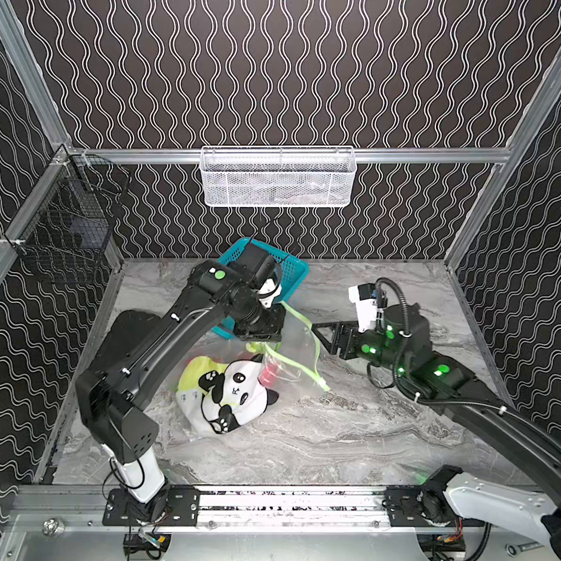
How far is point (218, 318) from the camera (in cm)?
52.1
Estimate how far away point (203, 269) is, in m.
0.539
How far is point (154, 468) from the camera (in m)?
0.614
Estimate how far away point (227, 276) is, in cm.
53.0
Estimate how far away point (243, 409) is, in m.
0.777
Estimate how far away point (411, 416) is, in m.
0.890
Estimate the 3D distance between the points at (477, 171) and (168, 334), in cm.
99.5
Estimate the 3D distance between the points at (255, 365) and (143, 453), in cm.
31.2
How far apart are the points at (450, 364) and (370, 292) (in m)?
0.180
